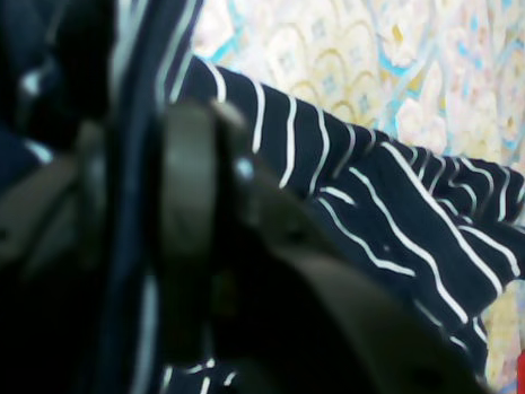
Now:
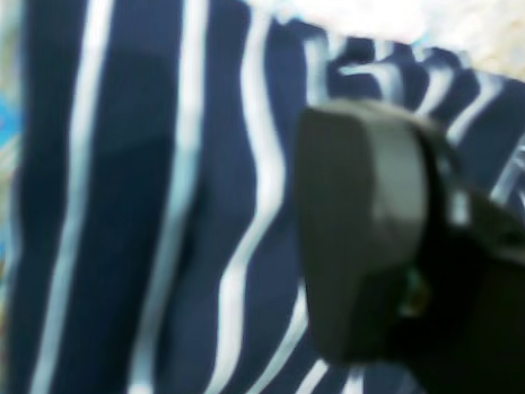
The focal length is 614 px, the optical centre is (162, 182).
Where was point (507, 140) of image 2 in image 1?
[317, 175]
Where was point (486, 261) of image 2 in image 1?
on the gripper
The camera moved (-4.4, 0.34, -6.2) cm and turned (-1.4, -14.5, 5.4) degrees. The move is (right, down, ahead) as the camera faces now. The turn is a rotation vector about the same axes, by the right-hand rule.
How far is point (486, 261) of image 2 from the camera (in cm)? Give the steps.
Same point in image 1: it moves with the camera, so can't triangulate
Estimated depth ≈ 7.4 cm
